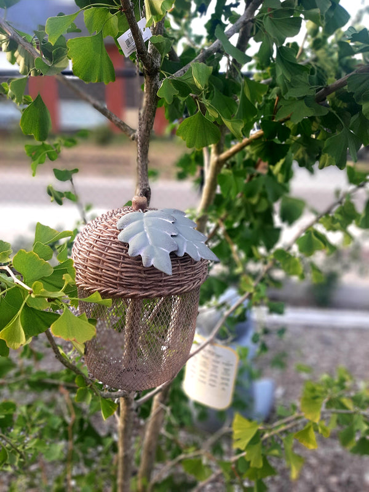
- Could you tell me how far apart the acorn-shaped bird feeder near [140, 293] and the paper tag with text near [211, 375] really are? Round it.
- about 44 cm
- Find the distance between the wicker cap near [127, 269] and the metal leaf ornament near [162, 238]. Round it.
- about 6 cm
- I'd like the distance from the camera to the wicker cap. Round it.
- about 83 cm
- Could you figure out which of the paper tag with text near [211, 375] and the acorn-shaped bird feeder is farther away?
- the paper tag with text
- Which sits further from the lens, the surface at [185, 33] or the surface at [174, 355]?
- the surface at [185, 33]
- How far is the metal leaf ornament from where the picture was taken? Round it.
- about 82 cm
